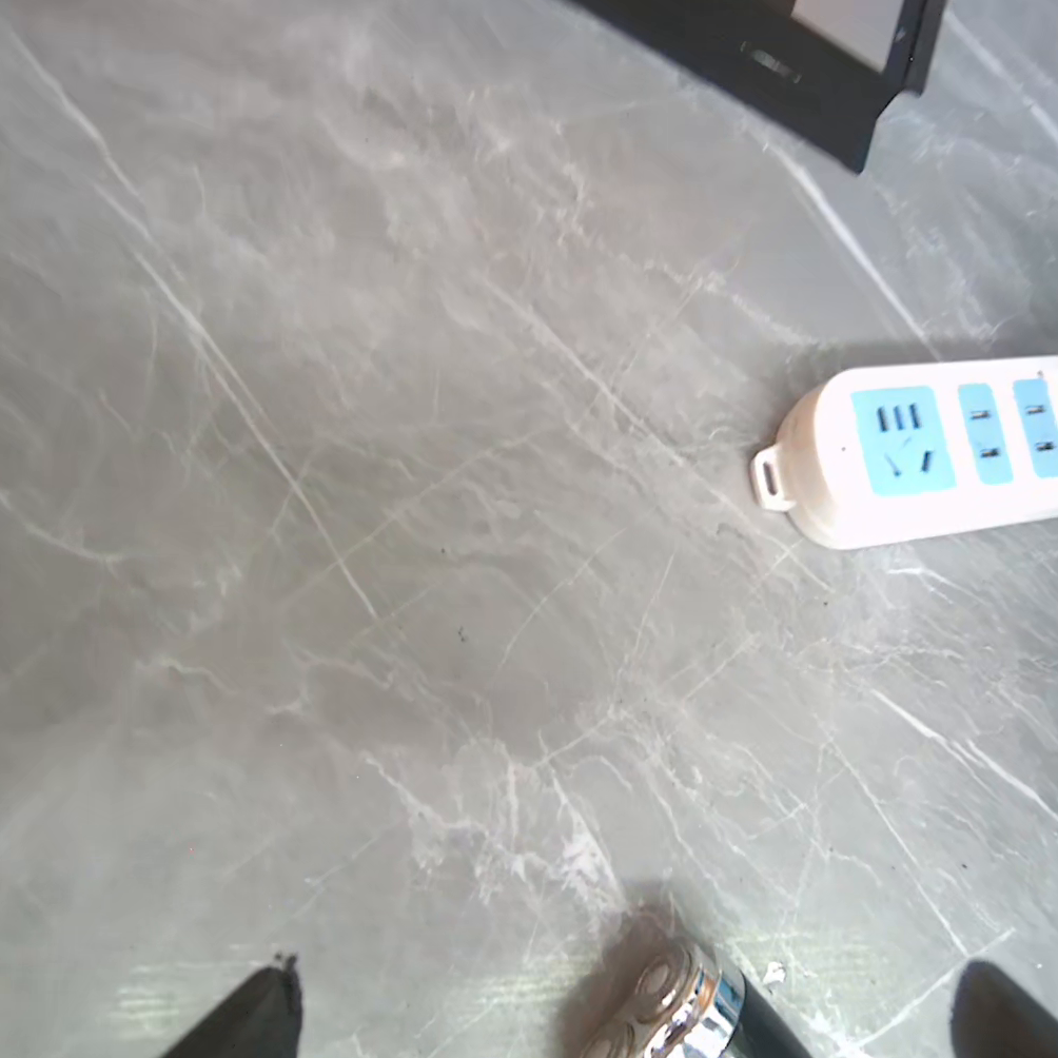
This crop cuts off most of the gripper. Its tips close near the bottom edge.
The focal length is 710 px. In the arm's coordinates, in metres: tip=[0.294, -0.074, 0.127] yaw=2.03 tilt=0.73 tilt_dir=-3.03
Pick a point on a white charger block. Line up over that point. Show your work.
White charger block: at (915, 449)
Spot straight below the gripper: (515, 876)
Offset right in the image ≈ 0.121 m
Offset up in the image ≈ 0.121 m
Image right, in the arm's axes = (cos(yaw), sin(yaw)) = (cos(2.03), sin(2.03)) = (-0.443, 0.896)
Image up, in the arm's axes = (-sin(yaw), cos(yaw)) = (-0.896, -0.443)
Move = offset right × image right + offset up × image up = 0.121 × (-0.443, 0.896) + 0.121 × (-0.896, -0.443) = (-0.162, 0.055) m
Goal = tip + move = (0.294, -0.074) + (-0.162, 0.055) = (0.132, -0.019) m
Length of the move = √((-0.162)² + 0.055²) = 0.171 m
Already lined up (within 0.02 m)? 0.171 ≥ 0.02, so no
